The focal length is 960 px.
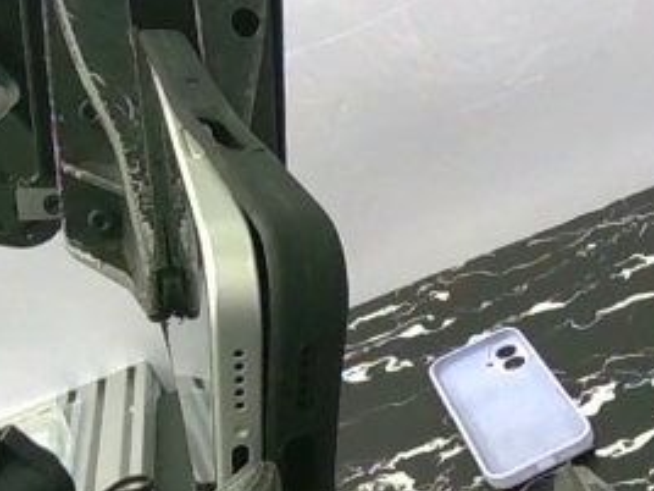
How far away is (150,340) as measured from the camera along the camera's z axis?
2.926 feet

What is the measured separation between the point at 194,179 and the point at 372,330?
65.1cm

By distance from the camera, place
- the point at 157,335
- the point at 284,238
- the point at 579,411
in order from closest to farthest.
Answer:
1. the point at 284,238
2. the point at 579,411
3. the point at 157,335

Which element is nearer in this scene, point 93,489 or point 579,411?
point 579,411

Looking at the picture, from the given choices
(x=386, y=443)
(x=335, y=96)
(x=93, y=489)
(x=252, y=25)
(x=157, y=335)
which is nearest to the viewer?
(x=252, y=25)

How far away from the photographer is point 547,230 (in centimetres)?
83.7

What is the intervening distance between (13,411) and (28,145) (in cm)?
59.6

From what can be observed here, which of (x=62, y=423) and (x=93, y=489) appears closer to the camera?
(x=93, y=489)

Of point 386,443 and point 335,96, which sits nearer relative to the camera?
point 386,443

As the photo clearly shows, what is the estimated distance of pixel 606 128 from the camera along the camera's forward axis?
0.849 meters

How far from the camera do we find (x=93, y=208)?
273 mm

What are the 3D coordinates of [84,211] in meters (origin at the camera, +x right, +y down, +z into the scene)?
(-0.066, -0.009, 0.274)

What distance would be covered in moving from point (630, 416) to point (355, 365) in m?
0.244

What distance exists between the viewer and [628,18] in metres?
0.810

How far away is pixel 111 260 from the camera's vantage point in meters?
0.256

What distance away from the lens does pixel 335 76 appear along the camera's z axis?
803 millimetres

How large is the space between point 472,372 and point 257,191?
1.855 feet

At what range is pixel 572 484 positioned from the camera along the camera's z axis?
12.8 centimetres

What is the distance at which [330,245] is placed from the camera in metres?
0.141

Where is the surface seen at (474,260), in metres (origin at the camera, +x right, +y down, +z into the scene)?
(0.130, 0.013, 0.836)

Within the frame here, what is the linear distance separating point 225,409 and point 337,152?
0.697 m

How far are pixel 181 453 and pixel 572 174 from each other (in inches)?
16.59

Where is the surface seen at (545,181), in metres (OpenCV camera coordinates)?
(0.198, -0.057, 0.864)
